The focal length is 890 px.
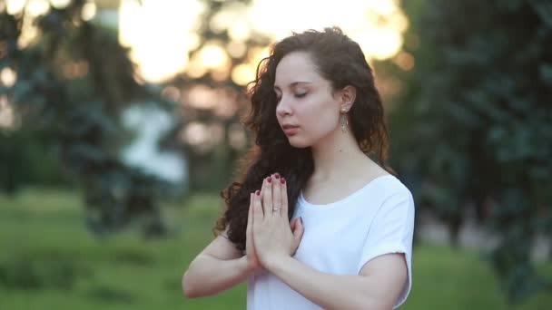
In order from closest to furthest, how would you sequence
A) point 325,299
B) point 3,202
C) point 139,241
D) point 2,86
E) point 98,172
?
point 325,299 → point 2,86 → point 98,172 → point 139,241 → point 3,202

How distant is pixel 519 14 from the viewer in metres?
8.02

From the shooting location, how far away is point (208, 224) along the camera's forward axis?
926 inches

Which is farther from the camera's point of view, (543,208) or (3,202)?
(3,202)

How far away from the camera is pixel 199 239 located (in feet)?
61.6

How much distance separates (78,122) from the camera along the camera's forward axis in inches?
374

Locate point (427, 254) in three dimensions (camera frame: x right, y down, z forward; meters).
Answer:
(2.89, 1.90, 17.05)

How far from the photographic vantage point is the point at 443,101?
834 cm

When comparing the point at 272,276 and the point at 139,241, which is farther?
the point at 139,241

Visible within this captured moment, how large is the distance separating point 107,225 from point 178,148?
8.50 metres

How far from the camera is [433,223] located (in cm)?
1036

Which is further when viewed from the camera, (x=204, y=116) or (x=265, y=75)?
(x=204, y=116)

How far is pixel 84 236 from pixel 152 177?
26.9ft

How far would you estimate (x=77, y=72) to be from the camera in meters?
10.8

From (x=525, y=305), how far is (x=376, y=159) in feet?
28.6

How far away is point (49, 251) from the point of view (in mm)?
14969

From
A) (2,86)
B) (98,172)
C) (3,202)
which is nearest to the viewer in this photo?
(2,86)

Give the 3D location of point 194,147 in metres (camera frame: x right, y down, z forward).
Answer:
(-2.84, -0.27, 31.17)

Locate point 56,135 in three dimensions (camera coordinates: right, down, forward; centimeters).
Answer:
(-231, -21, 939)

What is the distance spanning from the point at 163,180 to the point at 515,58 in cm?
460

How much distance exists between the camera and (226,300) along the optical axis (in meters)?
11.4

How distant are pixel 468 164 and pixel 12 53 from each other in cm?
431

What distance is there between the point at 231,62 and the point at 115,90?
34.2ft
